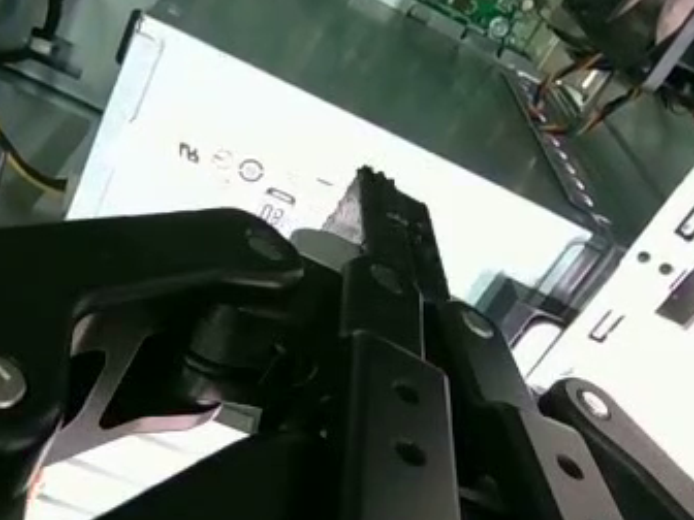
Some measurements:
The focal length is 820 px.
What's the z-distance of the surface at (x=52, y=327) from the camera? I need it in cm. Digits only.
8.5
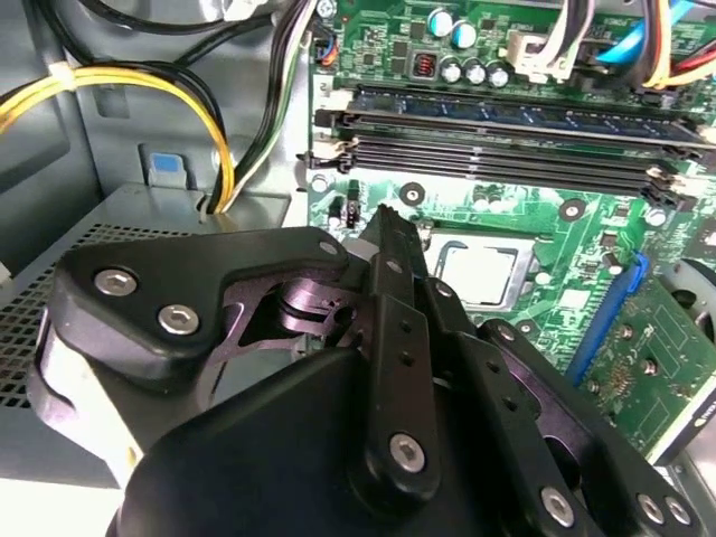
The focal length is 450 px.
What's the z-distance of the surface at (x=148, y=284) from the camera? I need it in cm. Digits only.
7.5
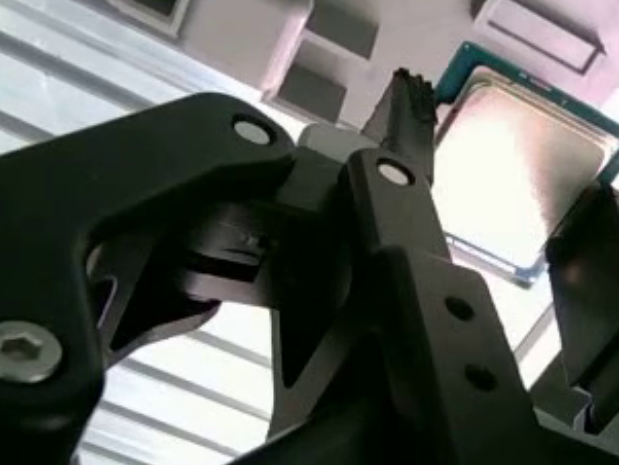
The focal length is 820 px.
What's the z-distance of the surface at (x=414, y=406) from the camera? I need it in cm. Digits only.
7.9
